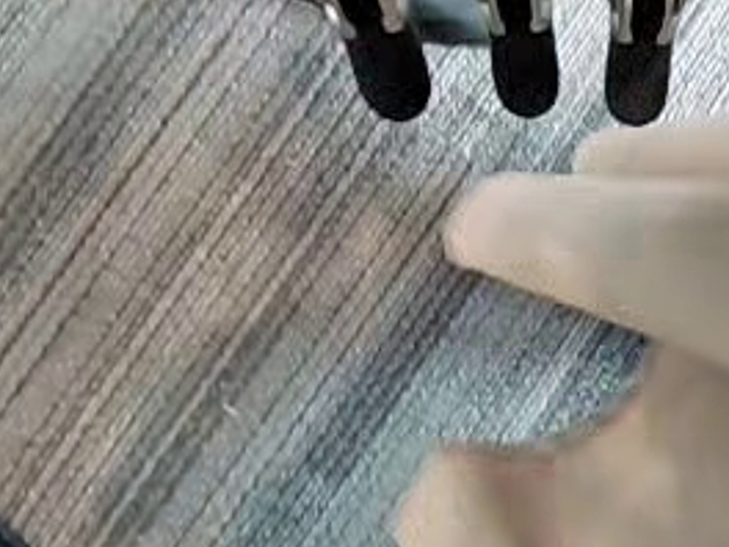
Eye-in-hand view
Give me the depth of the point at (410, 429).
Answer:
~488 mm
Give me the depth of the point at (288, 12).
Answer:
~472 mm
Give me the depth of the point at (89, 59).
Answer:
~485 mm
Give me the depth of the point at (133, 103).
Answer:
~485 mm
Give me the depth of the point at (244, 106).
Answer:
~480 mm
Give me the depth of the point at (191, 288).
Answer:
~492 mm
